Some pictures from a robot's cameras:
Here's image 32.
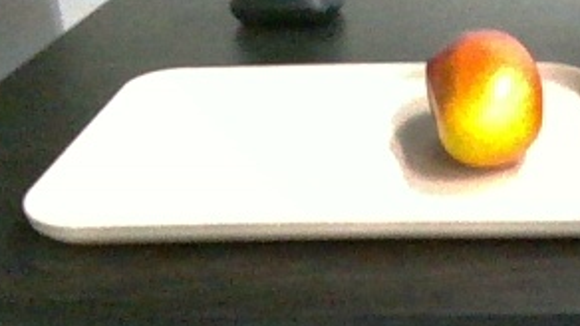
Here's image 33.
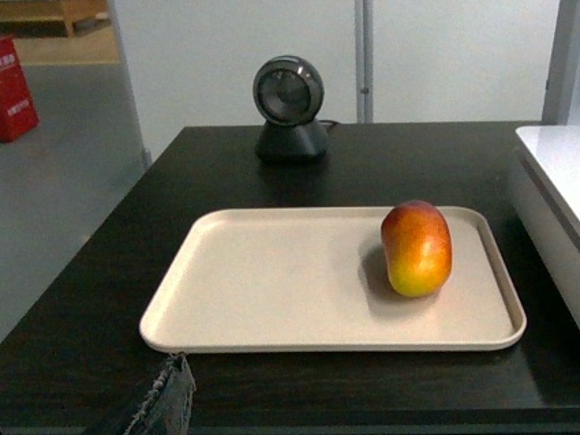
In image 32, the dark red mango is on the right.
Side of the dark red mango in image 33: right.
